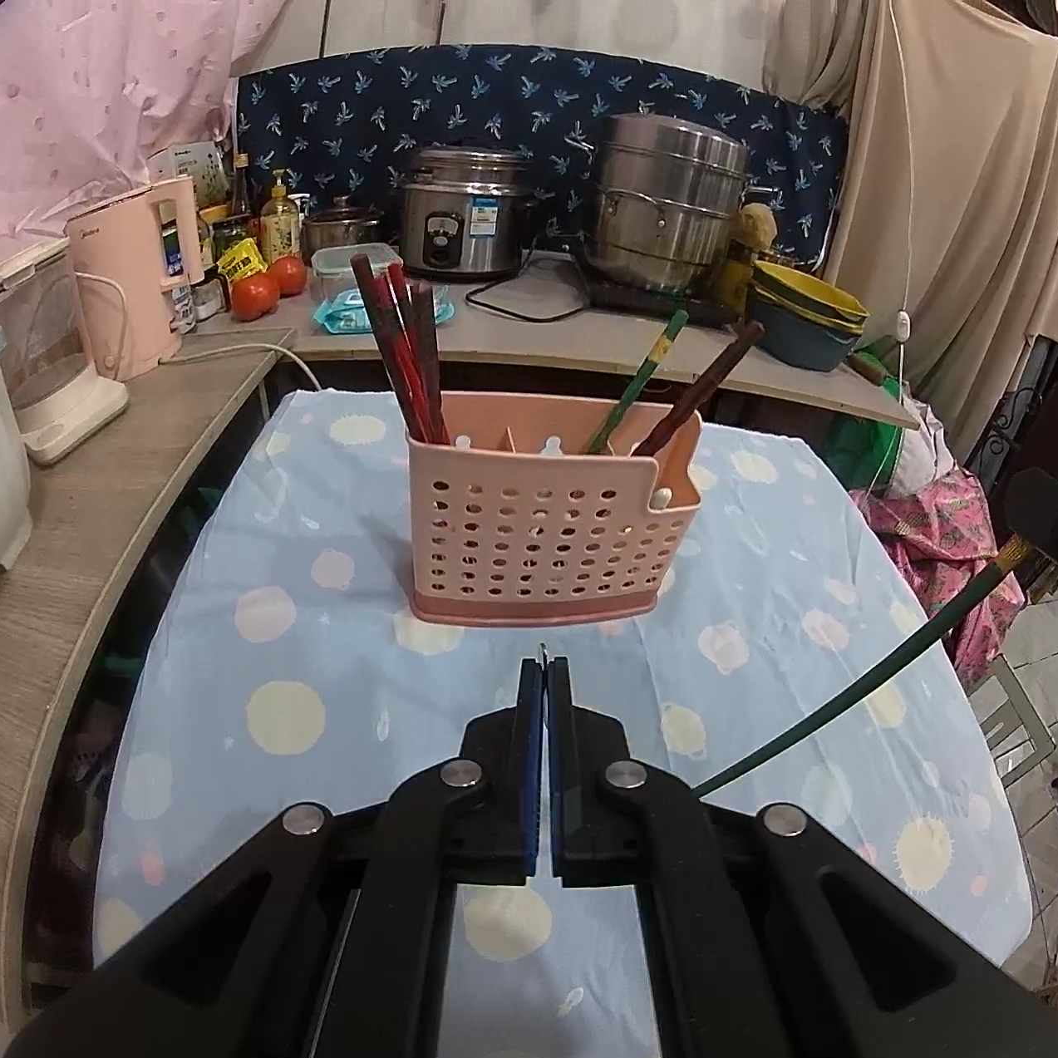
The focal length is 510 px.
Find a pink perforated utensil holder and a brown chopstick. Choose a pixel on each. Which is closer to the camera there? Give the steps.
Pink perforated utensil holder: pixel (543, 539), depth ≈ 30.6 cm
Brown chopstick: pixel (700, 386), depth ≈ 25.3 cm
Depths: 25.3 < 30.6
Answer: brown chopstick
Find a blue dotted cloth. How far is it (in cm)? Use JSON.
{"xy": [278, 648], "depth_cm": 30.7}
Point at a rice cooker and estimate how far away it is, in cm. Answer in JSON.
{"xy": [464, 215], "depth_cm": 74.8}
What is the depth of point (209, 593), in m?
0.325
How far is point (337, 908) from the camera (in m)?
0.060
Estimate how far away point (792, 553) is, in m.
0.460
